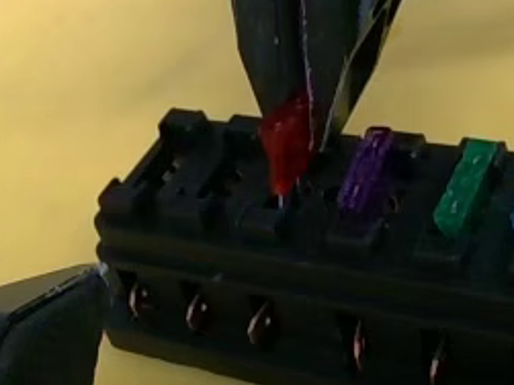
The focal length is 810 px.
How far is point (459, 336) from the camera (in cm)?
13.1
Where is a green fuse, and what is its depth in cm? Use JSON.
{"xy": [463, 197], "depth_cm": 13.5}
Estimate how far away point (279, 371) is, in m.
0.15
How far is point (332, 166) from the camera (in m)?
0.15
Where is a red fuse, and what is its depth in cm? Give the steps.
Position in the image: (287, 127)
Edges: (283, 104), (290, 188)
Size in the image = √((290 - 283)² + (188 - 104)²) = 84 px
Actual size ≈ 1.5 cm
Distance = focal length · actual size / size in the image = 810 · 1.5 / 84 = 14.5 cm
